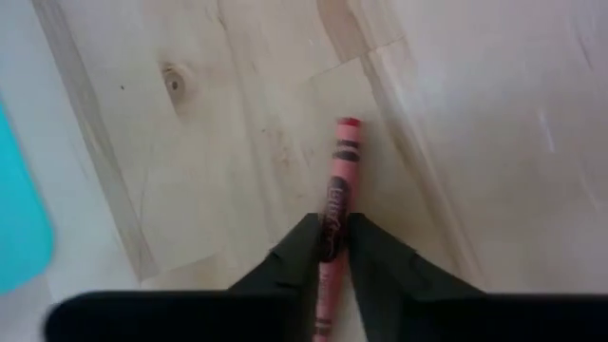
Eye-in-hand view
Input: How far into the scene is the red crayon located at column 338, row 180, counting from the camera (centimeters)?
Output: Around 9.6 cm.
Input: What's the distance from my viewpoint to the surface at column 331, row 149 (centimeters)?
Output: About 10.0 cm from the camera.
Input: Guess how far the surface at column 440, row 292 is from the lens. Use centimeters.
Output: Maybe 5.8 cm.
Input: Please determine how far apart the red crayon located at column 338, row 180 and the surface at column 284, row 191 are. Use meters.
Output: Best guess: 0.019 m.
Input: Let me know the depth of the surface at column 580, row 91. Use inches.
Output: 3.3 in, roughly.
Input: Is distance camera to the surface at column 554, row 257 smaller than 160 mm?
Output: Yes.
